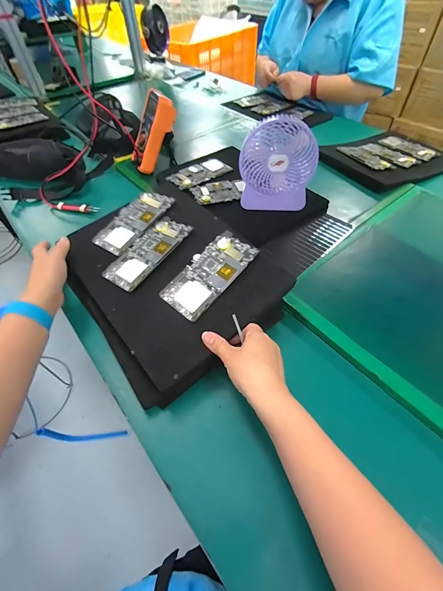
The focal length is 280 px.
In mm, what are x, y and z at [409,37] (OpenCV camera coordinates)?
(759, -1042, 1141)

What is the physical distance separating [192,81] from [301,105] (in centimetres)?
51.6

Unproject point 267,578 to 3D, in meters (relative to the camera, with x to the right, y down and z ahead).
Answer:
(0.047, 0.285, 0.285)

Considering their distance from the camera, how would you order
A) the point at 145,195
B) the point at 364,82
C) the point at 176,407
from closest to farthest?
the point at 176,407
the point at 145,195
the point at 364,82

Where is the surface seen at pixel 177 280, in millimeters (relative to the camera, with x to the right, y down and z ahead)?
(-67, -23, 432)

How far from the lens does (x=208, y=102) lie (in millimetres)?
1182

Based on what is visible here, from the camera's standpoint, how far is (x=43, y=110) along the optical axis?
0.964 meters

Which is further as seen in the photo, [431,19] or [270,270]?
[431,19]

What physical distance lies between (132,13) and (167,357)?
4.421ft

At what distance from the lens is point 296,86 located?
952mm

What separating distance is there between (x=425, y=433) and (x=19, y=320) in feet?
1.741

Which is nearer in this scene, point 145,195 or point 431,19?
point 145,195

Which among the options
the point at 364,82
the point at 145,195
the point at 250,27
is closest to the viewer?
the point at 145,195

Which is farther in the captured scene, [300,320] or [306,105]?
[306,105]

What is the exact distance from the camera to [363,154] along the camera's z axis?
0.756 meters

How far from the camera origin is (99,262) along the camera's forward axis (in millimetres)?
475

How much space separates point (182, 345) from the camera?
0.386 metres

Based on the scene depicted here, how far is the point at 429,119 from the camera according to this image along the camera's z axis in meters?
1.225

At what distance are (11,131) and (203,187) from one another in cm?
66.6

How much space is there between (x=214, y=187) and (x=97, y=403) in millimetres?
921

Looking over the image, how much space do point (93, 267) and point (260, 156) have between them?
357 millimetres

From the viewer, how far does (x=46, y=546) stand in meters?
0.878

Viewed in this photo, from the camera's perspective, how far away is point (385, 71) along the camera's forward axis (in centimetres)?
88.4
